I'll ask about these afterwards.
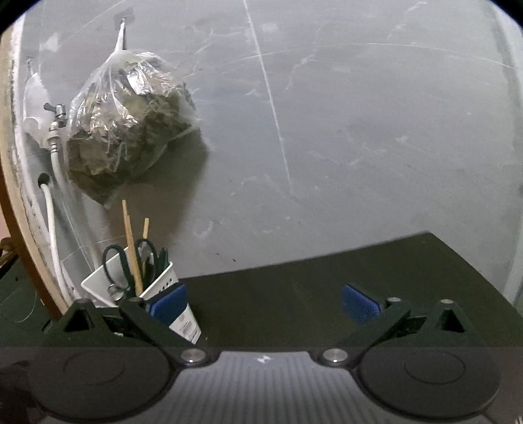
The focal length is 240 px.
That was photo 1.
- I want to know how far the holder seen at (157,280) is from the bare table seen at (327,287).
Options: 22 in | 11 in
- 11 in
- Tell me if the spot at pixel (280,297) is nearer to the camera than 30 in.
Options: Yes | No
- Yes
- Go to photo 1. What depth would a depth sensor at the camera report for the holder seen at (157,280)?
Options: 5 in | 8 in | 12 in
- 12 in
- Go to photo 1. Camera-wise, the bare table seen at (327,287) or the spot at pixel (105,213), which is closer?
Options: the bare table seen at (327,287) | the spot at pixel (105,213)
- the bare table seen at (327,287)
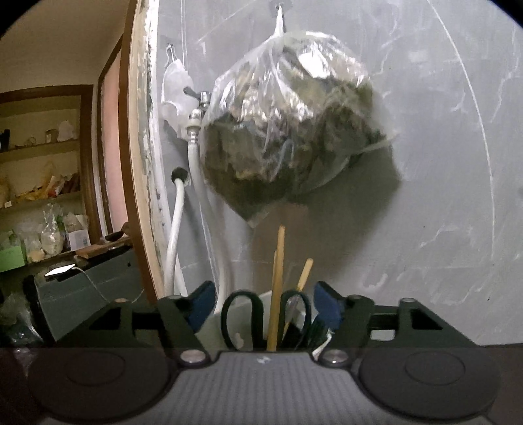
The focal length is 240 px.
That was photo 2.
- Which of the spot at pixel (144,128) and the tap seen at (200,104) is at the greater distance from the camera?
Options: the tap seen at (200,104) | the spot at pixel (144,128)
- the spot at pixel (144,128)
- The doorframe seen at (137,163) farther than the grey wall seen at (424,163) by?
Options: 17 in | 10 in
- 10 in
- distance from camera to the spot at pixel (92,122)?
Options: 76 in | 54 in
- 54 in
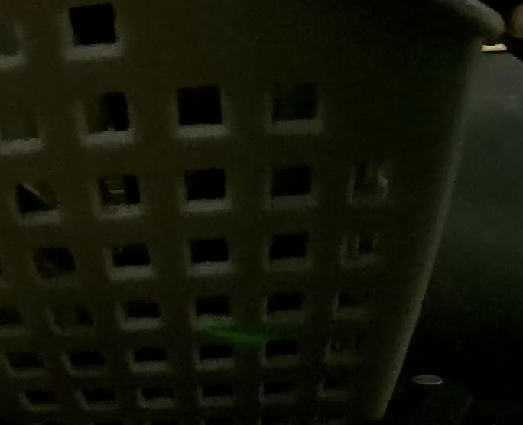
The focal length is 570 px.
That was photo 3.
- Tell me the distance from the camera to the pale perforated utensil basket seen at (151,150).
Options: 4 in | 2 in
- 2 in
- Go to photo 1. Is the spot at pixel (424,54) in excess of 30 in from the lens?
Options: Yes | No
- No
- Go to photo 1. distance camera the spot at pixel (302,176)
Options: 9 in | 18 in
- 18 in
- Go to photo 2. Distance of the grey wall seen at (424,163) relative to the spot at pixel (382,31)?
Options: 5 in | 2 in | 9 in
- 9 in
